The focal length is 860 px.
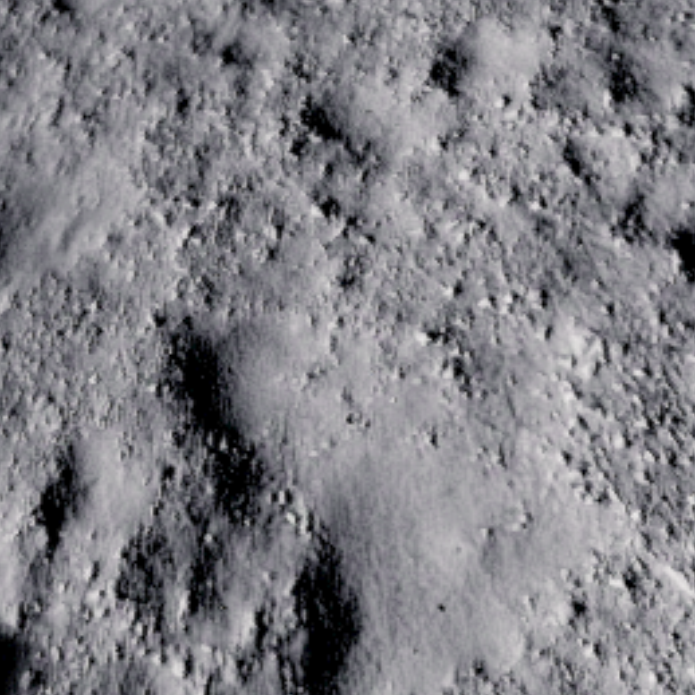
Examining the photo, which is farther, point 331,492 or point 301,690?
point 331,492

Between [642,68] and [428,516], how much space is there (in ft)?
10.7

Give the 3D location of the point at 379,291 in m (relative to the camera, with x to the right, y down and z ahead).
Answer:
(0.18, -0.39, 5.69)

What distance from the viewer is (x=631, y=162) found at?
5.56m

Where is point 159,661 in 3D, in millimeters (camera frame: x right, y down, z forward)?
(-1065, 1676, 5015)

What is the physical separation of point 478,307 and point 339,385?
37.8 inches

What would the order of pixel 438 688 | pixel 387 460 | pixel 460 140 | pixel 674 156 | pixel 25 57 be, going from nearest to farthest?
1. pixel 438 688
2. pixel 387 460
3. pixel 674 156
4. pixel 460 140
5. pixel 25 57

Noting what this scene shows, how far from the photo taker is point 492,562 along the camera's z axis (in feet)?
15.6

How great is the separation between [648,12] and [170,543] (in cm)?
475

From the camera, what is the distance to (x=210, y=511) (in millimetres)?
5336

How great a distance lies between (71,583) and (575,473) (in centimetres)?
297

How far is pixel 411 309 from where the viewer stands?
556cm

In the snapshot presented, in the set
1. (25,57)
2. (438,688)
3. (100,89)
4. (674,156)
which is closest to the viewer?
(438,688)

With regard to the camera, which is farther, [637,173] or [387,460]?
[637,173]

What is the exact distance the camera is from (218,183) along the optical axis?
6.58 m

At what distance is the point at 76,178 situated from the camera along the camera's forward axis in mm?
7125

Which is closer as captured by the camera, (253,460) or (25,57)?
(253,460)

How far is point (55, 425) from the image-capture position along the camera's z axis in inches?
234

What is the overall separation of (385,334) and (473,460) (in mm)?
950

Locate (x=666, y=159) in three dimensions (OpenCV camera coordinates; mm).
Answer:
(1895, -1177, 5499)

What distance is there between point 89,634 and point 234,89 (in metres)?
4.29

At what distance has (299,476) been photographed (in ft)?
17.3

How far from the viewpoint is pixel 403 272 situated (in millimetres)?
5703
